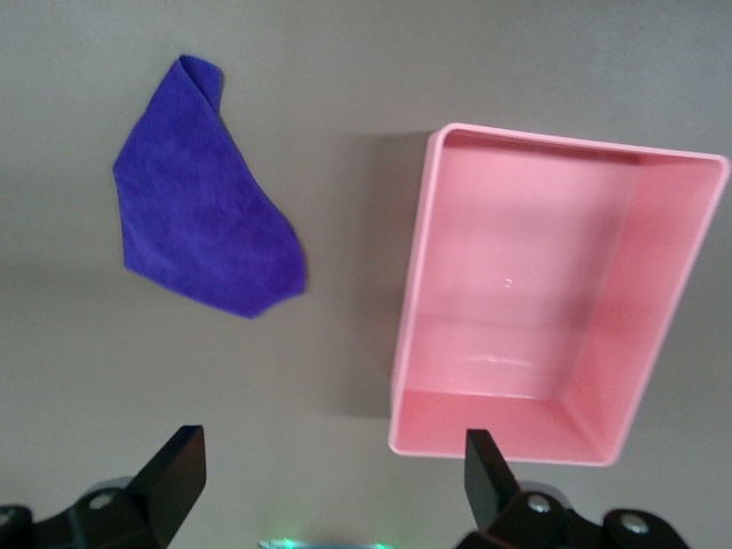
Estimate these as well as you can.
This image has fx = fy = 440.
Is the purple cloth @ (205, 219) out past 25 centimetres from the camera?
Yes
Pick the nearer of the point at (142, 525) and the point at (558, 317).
The point at (142, 525)
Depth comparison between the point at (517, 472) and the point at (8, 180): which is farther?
The point at (517, 472)
